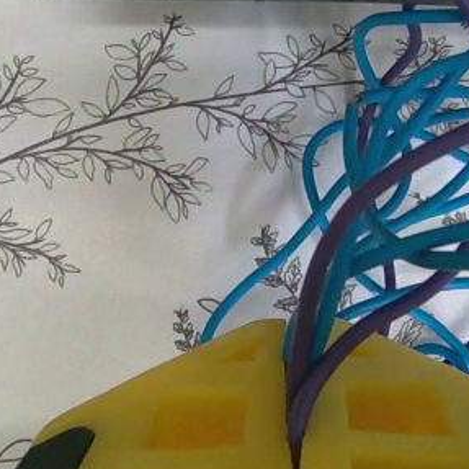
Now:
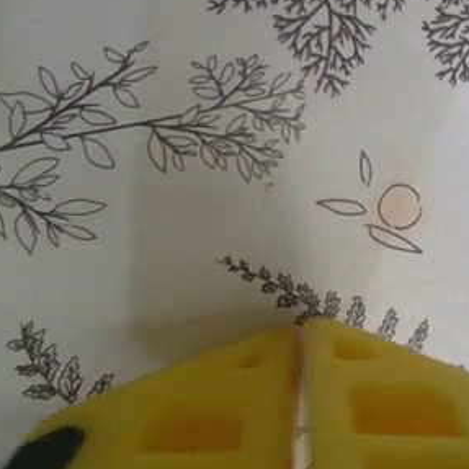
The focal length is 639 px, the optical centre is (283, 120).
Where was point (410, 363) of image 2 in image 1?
on the gripper
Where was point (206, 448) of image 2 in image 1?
on the gripper
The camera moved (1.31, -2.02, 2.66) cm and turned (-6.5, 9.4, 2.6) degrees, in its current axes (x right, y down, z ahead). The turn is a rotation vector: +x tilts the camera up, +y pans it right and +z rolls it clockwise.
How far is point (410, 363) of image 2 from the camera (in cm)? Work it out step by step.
In image 1: it moves with the camera, so can't triangulate
Estimated depth ≈ 7.6 cm
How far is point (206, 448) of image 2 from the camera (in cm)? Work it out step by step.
In image 1: it moves with the camera, so can't triangulate
Estimated depth ≈ 7.3 cm
